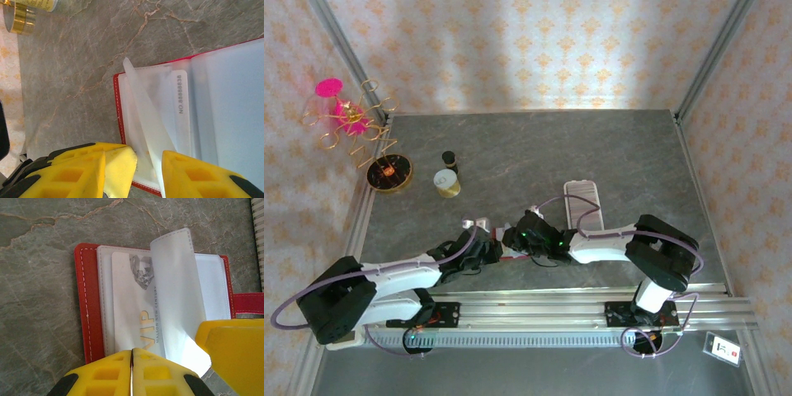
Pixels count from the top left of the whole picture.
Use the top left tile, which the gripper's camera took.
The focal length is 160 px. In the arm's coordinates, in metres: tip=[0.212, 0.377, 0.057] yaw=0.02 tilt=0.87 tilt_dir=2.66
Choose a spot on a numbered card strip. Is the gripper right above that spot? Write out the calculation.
Numbered card strip: at (180, 97)
Going straight down, the gripper lands at: (160, 147)
Error right in the image ≈ 0.012 m
Error up in the image ≈ 0.034 m
Image right, in the arm's axes = (cos(yaw), sin(yaw)) = (cos(0.02), sin(0.02)) = (1.000, 0.020)
Image up, in the arm's axes = (-sin(yaw), cos(yaw)) = (-0.020, 1.000)
Move = error right × image right + error up × image up = 0.012 × (1.000, 0.020) + 0.034 × (-0.020, 1.000) = (0.011, 0.034) m
New position = tip + move = (0.212, 0.377) + (0.011, 0.034) = (0.223, 0.411) m
Distance to move = √(0.011² + 0.034²) = 0.036 m
Lined up (within 0.02 m)? 0.036 ≥ 0.02, so no
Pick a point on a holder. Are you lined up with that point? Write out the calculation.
Holder: at (116, 105)
Going straight down, the gripper lands at: (160, 147)
Error right in the image ≈ -0.056 m
Error up in the image ≈ 0.023 m
Image right, in the arm's axes = (cos(yaw), sin(yaw)) = (cos(0.02), sin(0.02)) = (1.000, 0.020)
Image up, in the arm's axes = (-sin(yaw), cos(yaw)) = (-0.020, 1.000)
Move = error right × image right + error up × image up = -0.056 × (1.000, 0.020) + 0.023 × (-0.020, 1.000) = (-0.056, 0.022) m
New position = tip + move = (0.212, 0.377) + (-0.056, 0.022) = (0.156, 0.399) m
Distance to move = √((-0.056)² + 0.022²) = 0.060 m
Lined up (within 0.02 m)? 0.060 ≥ 0.02, so no
